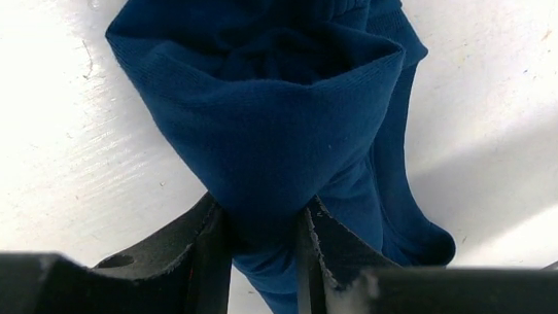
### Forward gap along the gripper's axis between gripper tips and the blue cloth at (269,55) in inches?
1.1 in ahead.

